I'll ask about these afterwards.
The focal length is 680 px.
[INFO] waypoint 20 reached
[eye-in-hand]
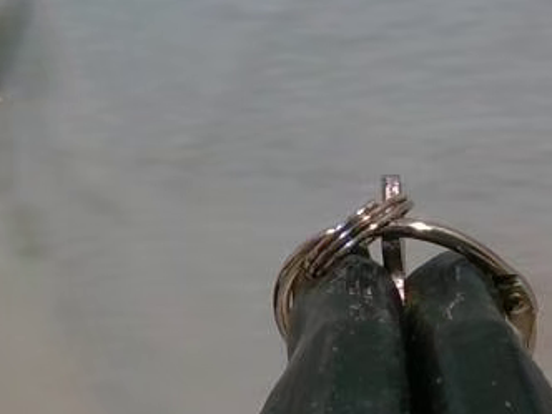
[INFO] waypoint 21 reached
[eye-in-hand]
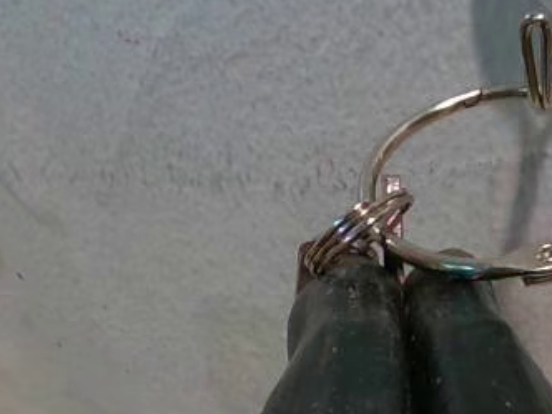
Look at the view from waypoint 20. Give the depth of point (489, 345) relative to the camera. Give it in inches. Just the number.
2.7
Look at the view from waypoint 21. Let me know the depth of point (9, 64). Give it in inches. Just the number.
9.6
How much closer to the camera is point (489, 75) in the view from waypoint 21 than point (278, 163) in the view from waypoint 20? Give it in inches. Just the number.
2.2
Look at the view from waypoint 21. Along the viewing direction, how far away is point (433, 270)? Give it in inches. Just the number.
3.9
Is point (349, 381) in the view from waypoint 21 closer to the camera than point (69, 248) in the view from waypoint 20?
yes
